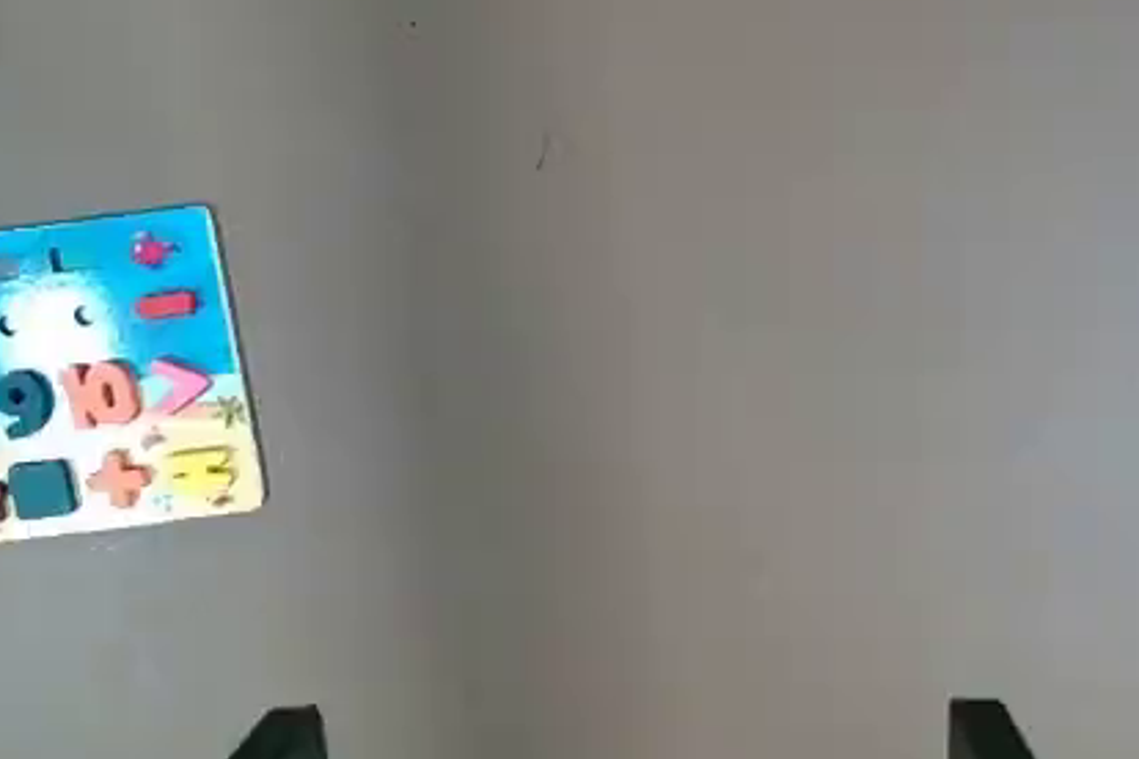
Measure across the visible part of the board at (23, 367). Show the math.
Actual size ≈ 17.7 cm
Opposite edges: (7, 230), (44, 533)
Apparent size = √((44 − 7)² + (533 − 230)²) = 305 px
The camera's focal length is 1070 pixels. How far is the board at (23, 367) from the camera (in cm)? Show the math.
Depth = focal length × actual size ÷ apparent size = 1070 × 17.7 ÷ 305 = 62.1 cm
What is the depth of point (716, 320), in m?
0.608
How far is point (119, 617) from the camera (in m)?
0.633
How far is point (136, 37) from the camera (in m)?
0.585
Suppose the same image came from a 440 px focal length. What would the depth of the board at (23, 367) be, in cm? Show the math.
Depth = focal length × actual size ÷ apparent size = 440 × 17.7 ÷ 305 = 25.5 cm
